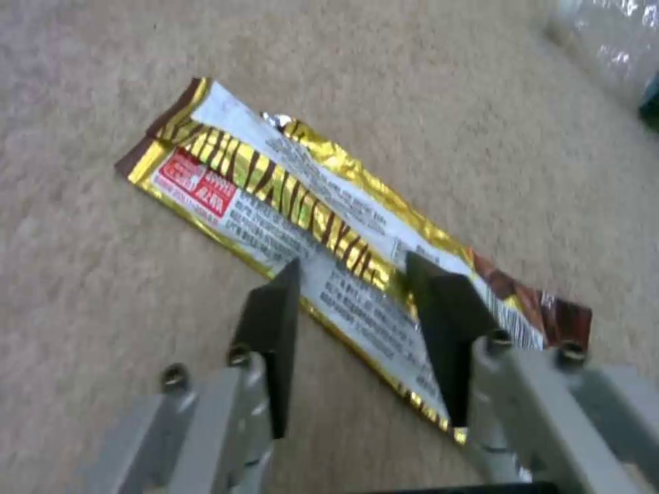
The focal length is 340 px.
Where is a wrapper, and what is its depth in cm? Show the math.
Pixel: (275, 191)
Edges: (308, 311), (397, 194)
Apparent span = sqrt((397 - 308)^2 + (311 - 194)^2) = 147 px
Physical span ≈ 6.2 cm
Distance = focal length * physical span / apparent span = 340 * 6.2 / 147 = 14.3 cm
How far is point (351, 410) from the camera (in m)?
0.12
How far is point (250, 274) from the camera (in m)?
0.14
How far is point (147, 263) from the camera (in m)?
0.13
